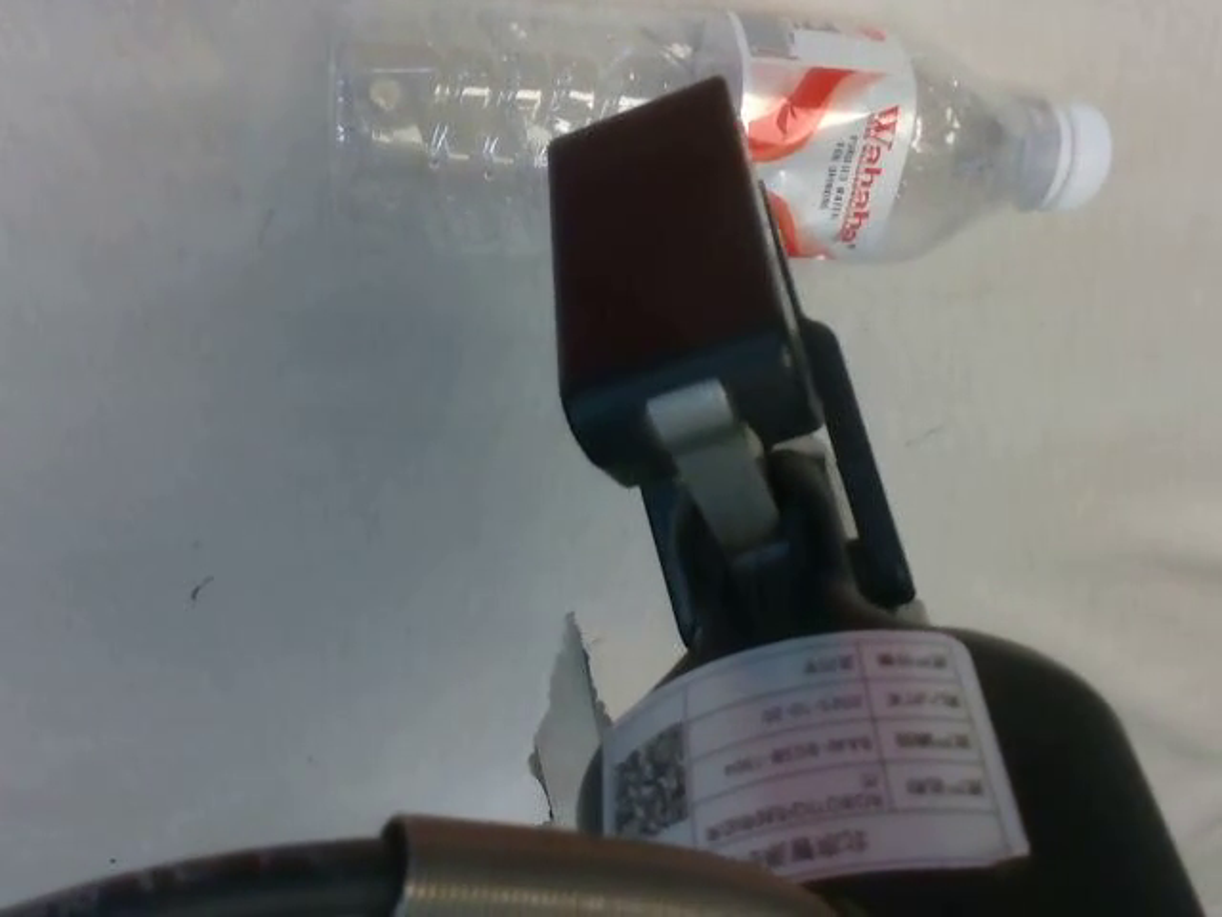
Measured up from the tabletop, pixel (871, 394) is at 0.0 in.
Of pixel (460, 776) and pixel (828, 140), pixel (460, 776) is lower.
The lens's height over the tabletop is 13.5 in.
